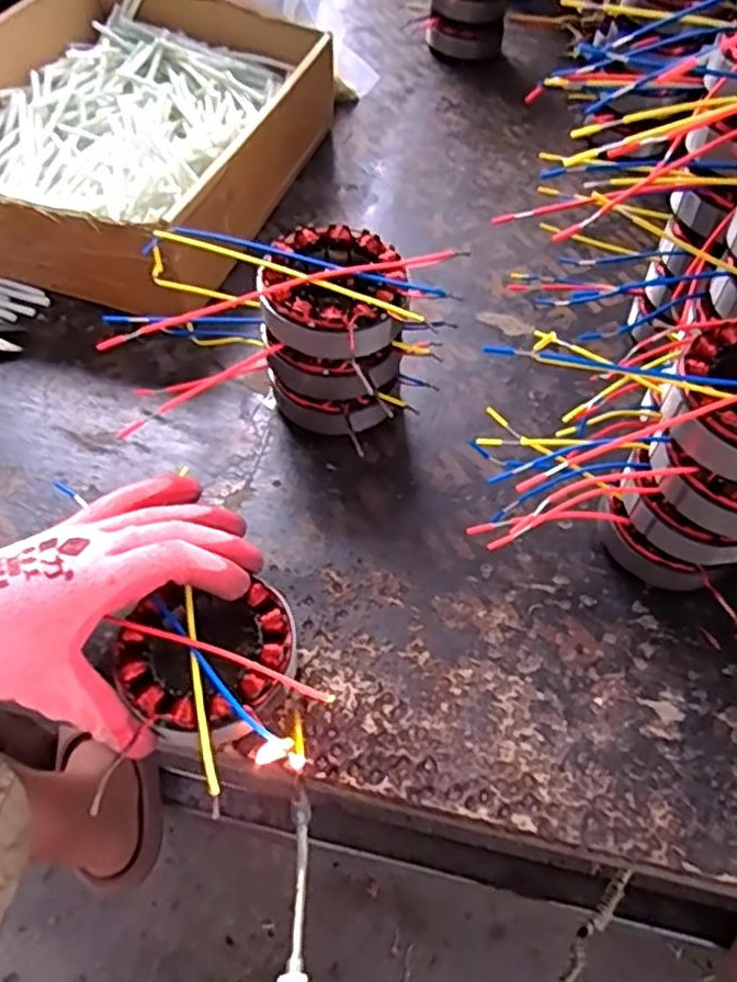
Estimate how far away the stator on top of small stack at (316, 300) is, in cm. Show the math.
Opposite edges: (259, 277), (405, 277)
Real size ≈ 8.7 cm
Size in the image = 405 - 259 = 146 px
Focal length ≈ 710 px
Distance from the camera = focal length · real size / size in the image = 710 · 8.7 / 146 = 42.3 cm
